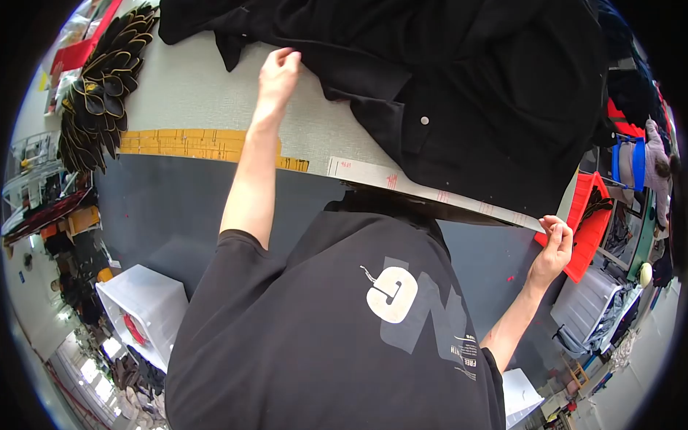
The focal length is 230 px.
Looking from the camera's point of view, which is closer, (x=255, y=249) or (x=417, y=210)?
(x=255, y=249)

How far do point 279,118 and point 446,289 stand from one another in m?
0.35

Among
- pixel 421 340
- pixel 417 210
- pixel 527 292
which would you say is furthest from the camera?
pixel 417 210

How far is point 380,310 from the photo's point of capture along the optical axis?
0.24m

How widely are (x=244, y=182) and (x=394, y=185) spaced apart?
270 millimetres

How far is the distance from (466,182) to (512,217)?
6.19 inches

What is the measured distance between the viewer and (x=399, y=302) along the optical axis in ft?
0.85

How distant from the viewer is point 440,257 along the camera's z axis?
34.9 cm

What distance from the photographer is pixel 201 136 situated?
0.42 m

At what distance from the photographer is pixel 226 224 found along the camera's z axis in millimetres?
293

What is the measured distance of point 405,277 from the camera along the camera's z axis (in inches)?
11.67

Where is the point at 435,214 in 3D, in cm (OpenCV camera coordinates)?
(22.6, -0.3, 52.5)

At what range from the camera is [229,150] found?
0.42 meters

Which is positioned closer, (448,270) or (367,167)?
(448,270)

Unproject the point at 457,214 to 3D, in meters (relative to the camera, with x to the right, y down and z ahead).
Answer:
(0.281, -0.003, 0.508)

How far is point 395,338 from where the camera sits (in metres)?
0.21

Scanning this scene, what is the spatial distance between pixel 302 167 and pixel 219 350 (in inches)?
13.74

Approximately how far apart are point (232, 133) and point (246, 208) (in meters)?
0.23

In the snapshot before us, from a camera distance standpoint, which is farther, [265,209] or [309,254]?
[309,254]

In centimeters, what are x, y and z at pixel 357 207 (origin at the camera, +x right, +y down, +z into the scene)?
(3.2, -1.7, 53.3)

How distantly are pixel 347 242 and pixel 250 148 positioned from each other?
20.0 cm

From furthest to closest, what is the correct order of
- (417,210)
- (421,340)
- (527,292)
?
(417,210), (527,292), (421,340)

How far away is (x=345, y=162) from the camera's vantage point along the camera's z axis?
0.42 meters
